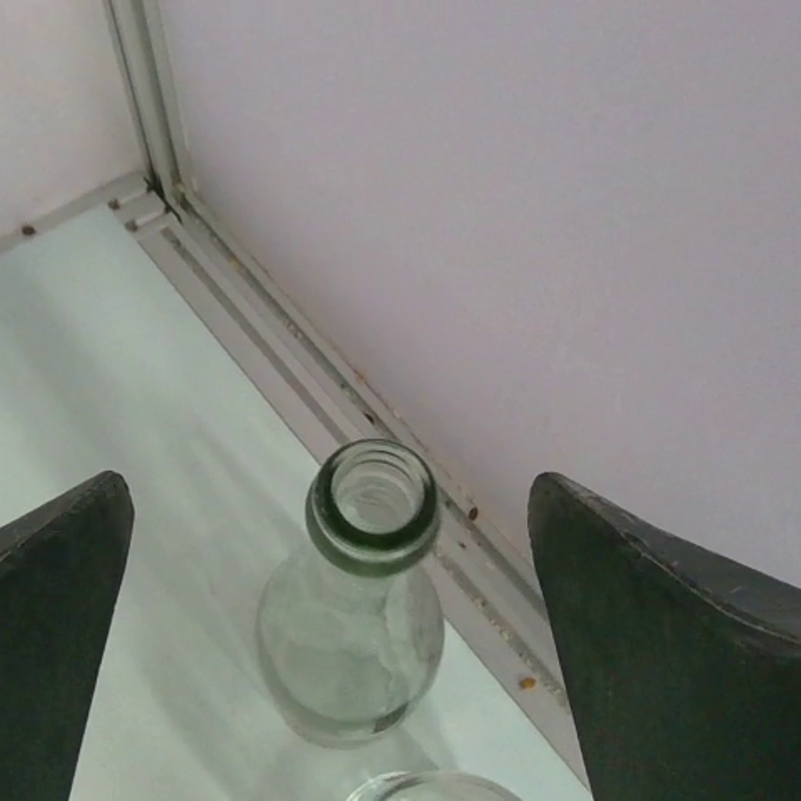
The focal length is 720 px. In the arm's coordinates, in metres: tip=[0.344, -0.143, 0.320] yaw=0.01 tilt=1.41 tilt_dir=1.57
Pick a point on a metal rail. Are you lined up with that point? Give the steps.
Metal rail: pixel (317, 374)
Where the gripper would land if lowered straight down: (327, 512)
Gap right in the picture ≈ -0.010 m
Gap up in the picture ≈ 0.242 m
Picture right, in the arm's axes = (cos(yaw), sin(yaw)) = (cos(0.01), sin(0.01)) = (1.000, 0.010)
Picture up, in the arm's axes = (-sin(yaw), cos(yaw)) = (-0.010, 1.000)
Move = gap right × picture right + gap up × picture up = -0.010 × (1.000, 0.010) + 0.242 × (-0.010, 1.000) = (-0.012, 0.242) m
New position = tip + move = (0.344, -0.143) + (-0.012, 0.242) = (0.332, 0.099) m
Length of the move = √((-0.012)² + 0.242²) = 0.242 m
Lined up (within 0.02 m)? 0.242 ≥ 0.02, so no
